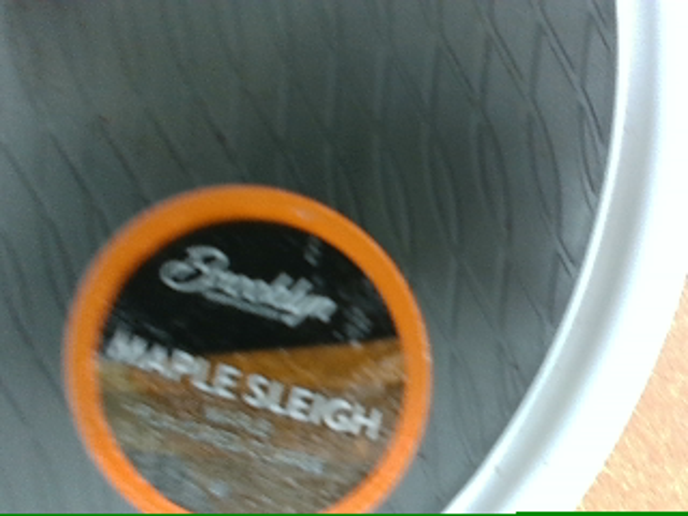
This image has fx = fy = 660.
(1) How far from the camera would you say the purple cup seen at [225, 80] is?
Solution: not visible
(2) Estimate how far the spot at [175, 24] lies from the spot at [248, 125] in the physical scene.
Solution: 2.3 centimeters
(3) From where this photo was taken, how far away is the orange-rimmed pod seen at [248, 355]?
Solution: 9.1 centimeters
